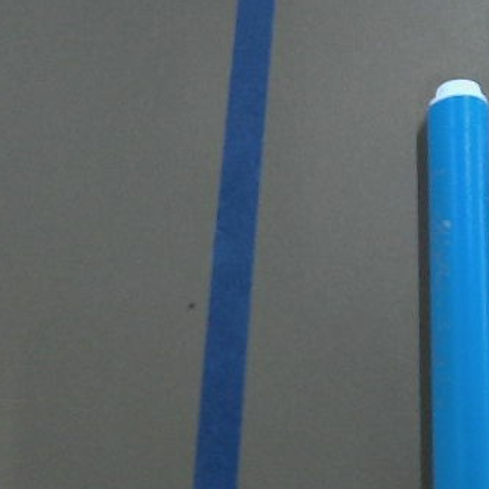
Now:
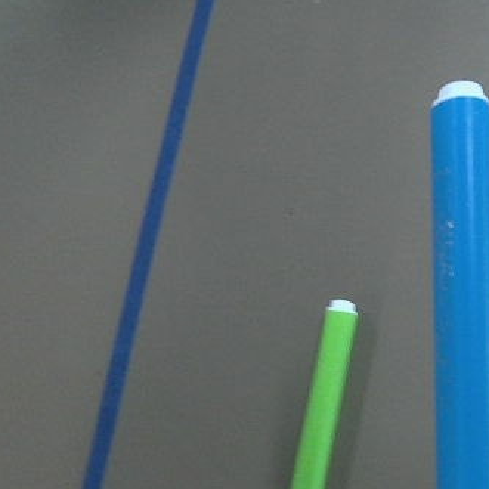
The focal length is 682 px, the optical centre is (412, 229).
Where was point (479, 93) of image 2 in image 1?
moved
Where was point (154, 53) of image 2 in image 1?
out of view
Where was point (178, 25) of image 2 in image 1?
out of view
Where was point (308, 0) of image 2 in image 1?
out of view
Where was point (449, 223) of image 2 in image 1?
moved
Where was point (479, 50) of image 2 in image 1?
out of view
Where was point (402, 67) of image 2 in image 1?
out of view
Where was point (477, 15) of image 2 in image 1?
out of view
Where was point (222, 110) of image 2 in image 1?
out of view
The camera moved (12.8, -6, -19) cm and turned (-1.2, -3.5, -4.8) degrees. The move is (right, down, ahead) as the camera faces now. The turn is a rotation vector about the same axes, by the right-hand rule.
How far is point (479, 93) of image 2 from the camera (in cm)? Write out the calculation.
Match in image 1: it moved, so can't triangulate
Depth by eye ≈ 16.3 cm
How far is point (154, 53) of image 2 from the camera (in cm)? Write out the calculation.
Match in image 1: out of view, so can't triangulate
Depth by eye ≈ 39.6 cm
